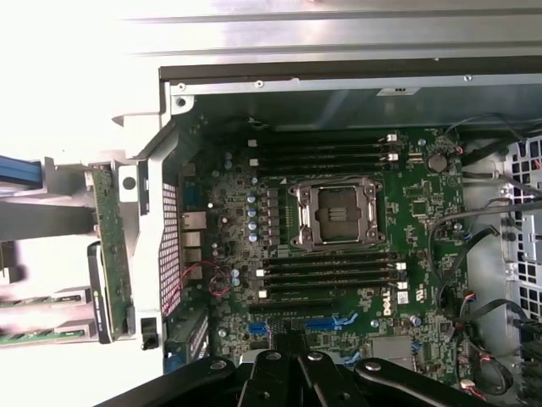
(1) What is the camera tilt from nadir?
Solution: 3°
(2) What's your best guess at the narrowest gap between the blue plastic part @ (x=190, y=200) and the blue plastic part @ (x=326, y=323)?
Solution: 17 centimetres
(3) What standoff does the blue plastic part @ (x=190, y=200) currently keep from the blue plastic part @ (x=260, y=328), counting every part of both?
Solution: 14 centimetres
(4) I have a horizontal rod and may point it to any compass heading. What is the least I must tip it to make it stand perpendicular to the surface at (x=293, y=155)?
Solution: 88°
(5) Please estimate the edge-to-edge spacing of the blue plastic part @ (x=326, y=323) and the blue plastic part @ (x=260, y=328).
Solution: 4 centimetres
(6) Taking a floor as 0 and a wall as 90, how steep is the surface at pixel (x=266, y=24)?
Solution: 0°
